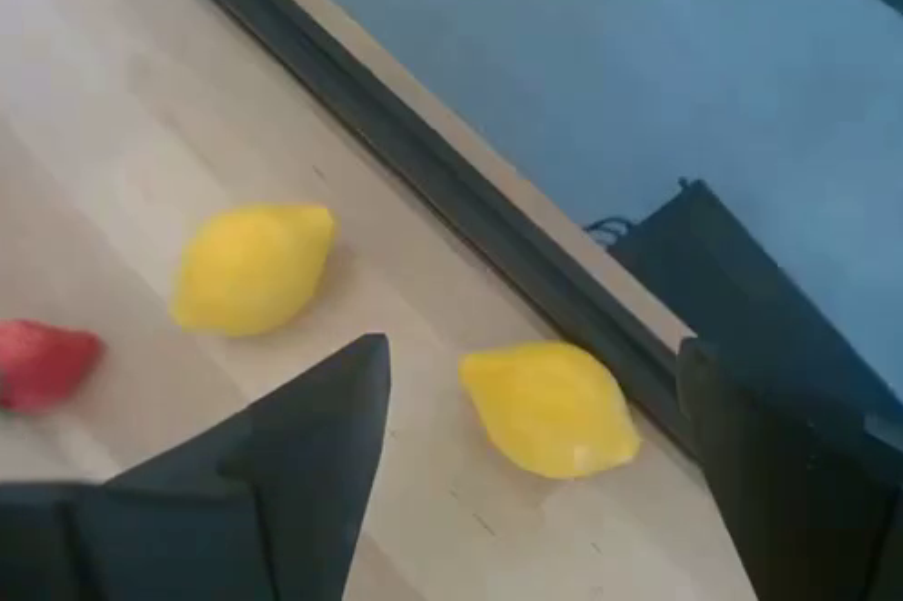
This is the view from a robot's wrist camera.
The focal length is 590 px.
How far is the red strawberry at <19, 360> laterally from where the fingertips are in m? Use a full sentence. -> To be in line with the red strawberry at <19, 360>, the fingertips should slide 0.167 m to the left.
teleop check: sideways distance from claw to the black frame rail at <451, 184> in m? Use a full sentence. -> The arm's lateral step to align the jaws with the black frame rail at <451, 184> is 0.025 m to the left.
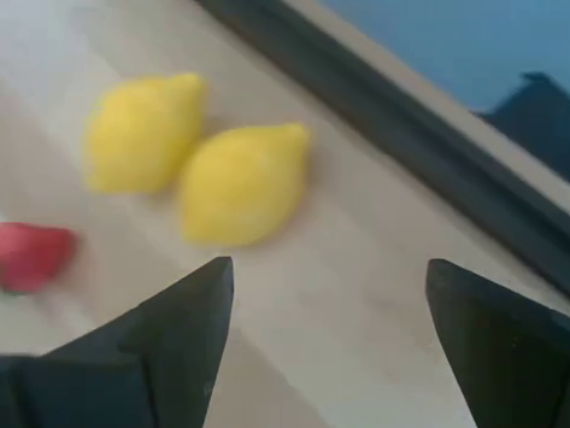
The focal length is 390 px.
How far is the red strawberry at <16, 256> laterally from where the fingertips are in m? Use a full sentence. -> To be in line with the red strawberry at <16, 256>, the fingertips should slide 0.133 m to the left.
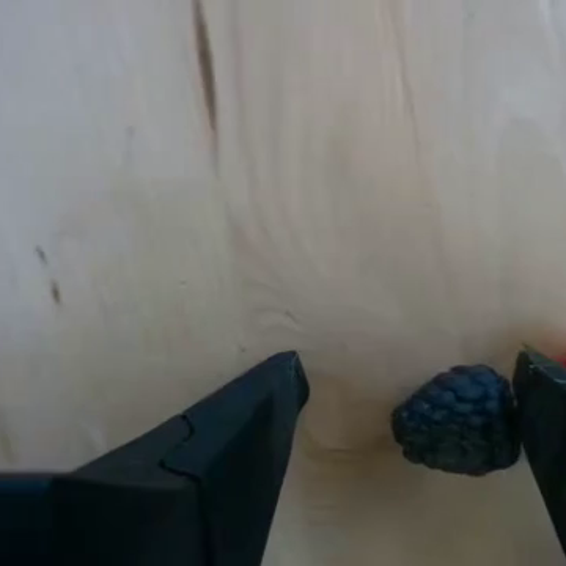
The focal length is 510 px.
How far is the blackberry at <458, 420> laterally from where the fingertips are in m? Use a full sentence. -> To be in line with the blackberry at <458, 420>, the fingertips should slide 0.012 m to the right.
